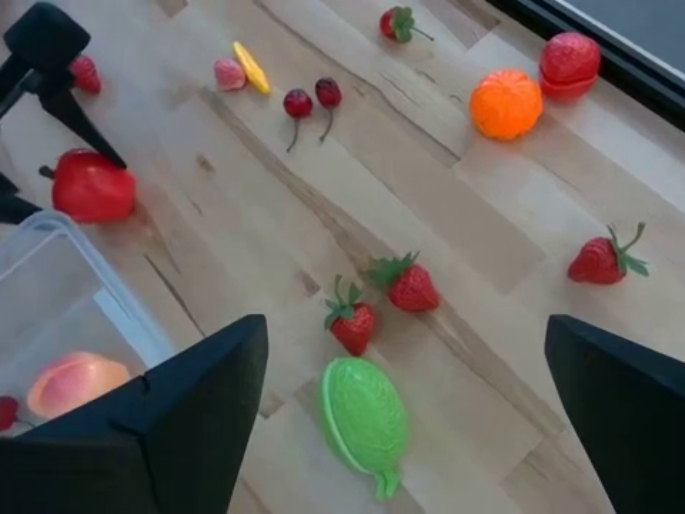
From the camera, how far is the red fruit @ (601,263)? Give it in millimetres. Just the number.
293
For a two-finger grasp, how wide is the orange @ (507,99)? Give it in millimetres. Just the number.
51
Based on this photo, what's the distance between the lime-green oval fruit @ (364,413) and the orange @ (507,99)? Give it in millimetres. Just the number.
234
